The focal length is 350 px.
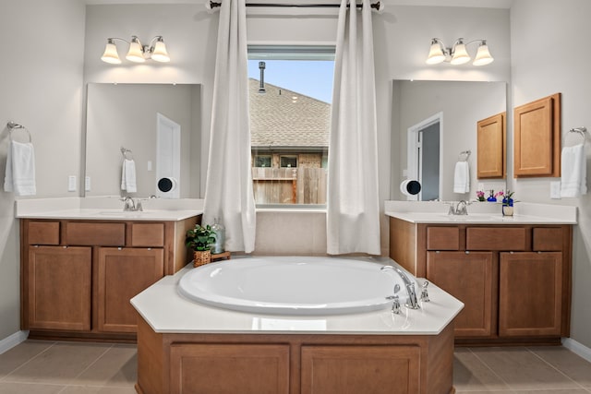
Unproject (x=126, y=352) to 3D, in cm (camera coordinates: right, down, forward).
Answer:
(-110, 101, 230)

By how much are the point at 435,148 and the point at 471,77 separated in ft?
2.30

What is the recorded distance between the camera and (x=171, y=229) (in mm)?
2391

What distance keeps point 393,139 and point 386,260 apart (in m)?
1.00

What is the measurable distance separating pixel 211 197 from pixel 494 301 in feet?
7.06

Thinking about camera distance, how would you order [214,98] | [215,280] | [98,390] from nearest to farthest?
[98,390], [215,280], [214,98]

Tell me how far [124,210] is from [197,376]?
5.90 ft

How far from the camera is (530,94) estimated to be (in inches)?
111

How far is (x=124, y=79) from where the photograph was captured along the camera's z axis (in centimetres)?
303

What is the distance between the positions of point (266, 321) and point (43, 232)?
182 centimetres

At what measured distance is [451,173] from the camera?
117 inches

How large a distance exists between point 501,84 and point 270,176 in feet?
7.00

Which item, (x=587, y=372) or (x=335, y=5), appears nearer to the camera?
(x=587, y=372)

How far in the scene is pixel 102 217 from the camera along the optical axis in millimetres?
2379

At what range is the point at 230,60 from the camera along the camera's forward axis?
280cm

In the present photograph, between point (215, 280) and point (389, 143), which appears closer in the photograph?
point (215, 280)

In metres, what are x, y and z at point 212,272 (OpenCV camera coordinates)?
(-0.54, 0.49, 2.31)

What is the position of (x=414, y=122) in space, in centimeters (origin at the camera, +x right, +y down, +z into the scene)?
(100, -63, 299)

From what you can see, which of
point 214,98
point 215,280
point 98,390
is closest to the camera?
point 98,390

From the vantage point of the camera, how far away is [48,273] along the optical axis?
7.88ft

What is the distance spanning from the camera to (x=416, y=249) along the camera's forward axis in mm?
2387

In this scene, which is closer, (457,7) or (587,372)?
(587,372)

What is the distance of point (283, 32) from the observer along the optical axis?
2977 millimetres
